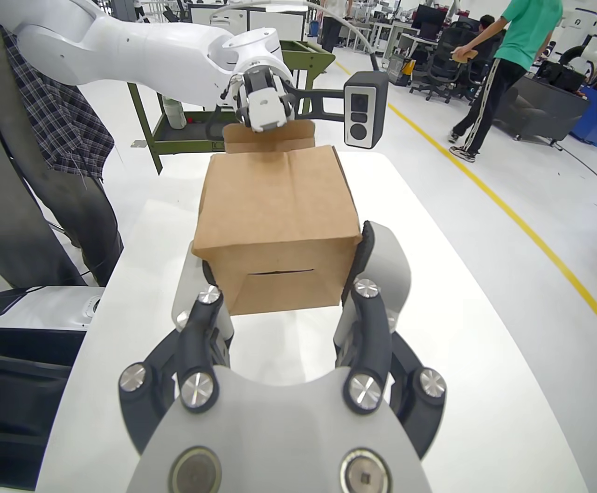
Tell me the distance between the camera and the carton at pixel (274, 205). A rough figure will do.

Around 11cm

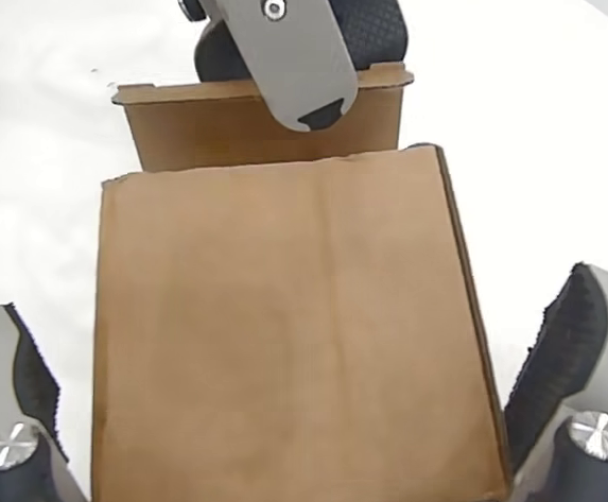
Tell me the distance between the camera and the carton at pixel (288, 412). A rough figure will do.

Around 9cm

